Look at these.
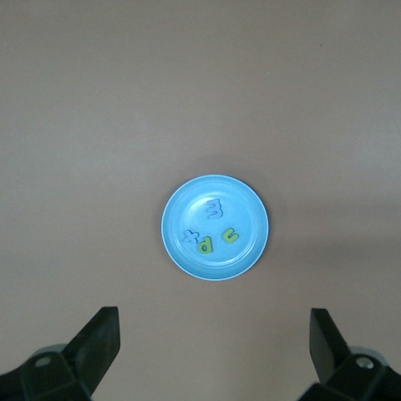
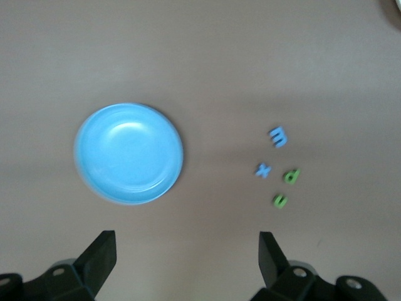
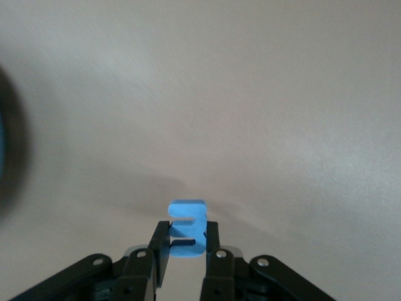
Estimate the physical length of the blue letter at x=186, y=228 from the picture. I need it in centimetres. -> 3.6 cm.
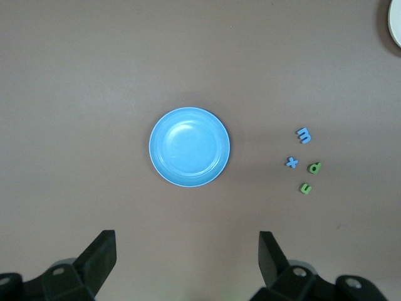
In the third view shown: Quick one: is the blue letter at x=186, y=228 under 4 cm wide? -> Yes.
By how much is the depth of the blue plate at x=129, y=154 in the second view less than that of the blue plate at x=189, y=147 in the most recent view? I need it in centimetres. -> 13.8 cm.
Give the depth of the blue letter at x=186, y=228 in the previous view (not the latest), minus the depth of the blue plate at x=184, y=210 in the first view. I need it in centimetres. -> -47.0 cm.
